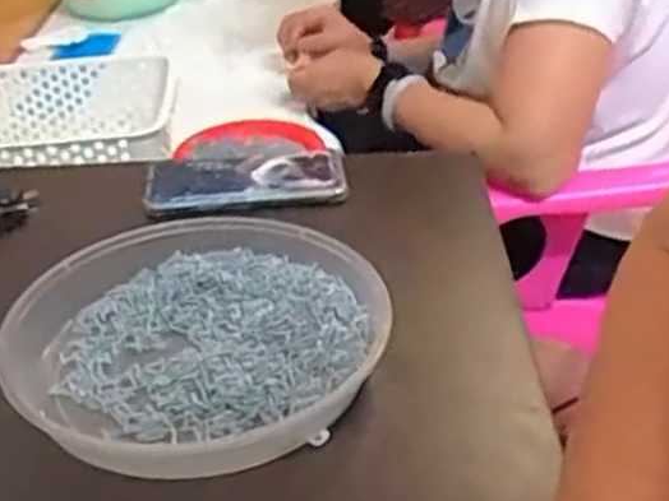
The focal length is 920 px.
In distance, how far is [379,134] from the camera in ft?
3.542

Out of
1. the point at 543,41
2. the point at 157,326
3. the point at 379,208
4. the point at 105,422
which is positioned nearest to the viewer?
the point at 105,422

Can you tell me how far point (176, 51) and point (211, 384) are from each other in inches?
38.36

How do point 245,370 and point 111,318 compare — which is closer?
point 245,370

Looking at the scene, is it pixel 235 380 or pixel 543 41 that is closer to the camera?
pixel 235 380

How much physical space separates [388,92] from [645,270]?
74.7 cm

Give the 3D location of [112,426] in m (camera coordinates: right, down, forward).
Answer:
(-0.128, 0.102, 0.531)

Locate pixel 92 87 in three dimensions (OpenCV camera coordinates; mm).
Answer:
(-276, -187, 1040)

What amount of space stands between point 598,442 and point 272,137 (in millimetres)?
794

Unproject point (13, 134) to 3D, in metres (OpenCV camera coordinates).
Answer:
(-0.381, -0.138, 1.077)

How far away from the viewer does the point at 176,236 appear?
659mm

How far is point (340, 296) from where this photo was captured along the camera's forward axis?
1.978ft

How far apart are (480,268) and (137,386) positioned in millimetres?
247

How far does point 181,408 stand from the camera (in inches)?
21.22

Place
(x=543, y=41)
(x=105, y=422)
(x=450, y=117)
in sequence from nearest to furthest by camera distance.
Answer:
1. (x=105, y=422)
2. (x=543, y=41)
3. (x=450, y=117)

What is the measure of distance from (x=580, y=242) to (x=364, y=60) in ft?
1.115

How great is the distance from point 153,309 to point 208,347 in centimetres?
6.1

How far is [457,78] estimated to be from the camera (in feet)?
3.638

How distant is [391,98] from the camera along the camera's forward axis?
1.050 meters

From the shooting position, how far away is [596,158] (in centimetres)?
109.8

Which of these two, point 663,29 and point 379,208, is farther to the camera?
point 663,29

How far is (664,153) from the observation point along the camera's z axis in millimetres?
1122

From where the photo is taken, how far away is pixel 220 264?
64.6 centimetres
